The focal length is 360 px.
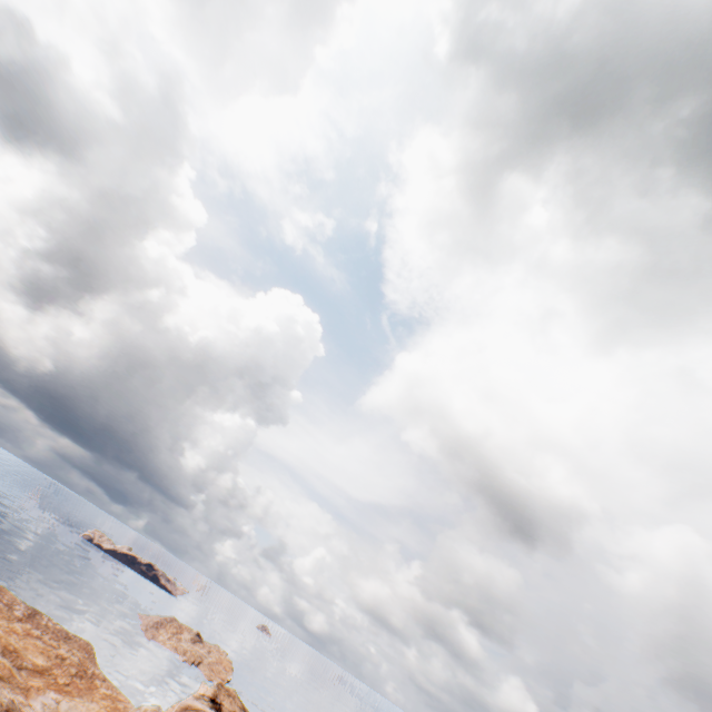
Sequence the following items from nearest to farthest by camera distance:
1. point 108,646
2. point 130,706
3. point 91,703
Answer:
point 91,703 < point 130,706 < point 108,646

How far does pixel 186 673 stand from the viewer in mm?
76250

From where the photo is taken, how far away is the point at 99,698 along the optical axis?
113 ft

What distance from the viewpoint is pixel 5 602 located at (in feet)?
116

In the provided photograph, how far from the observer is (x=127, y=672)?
197ft

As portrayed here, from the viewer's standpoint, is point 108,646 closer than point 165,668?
Yes

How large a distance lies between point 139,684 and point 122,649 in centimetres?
1246

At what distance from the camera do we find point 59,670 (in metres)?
33.4

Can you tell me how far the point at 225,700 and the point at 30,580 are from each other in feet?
178

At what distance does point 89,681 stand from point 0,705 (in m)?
23.6

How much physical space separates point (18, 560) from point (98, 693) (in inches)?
2528

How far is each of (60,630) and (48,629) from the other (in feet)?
5.47

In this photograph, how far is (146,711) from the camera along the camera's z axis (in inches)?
1268

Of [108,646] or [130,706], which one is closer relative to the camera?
[130,706]

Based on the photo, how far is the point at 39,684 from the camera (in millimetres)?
29797

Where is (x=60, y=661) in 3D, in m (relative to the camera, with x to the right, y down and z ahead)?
(-28.60, 29.57, 34.47)

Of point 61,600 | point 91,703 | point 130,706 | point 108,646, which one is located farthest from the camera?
point 61,600

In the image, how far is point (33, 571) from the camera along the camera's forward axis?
250ft

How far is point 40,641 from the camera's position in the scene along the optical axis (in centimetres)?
3472

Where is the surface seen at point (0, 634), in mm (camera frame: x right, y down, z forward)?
(-31342, 24573, 31391)

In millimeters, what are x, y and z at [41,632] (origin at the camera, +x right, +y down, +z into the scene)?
(-31671, 27859, 35875)

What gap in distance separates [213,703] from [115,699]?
9572 mm
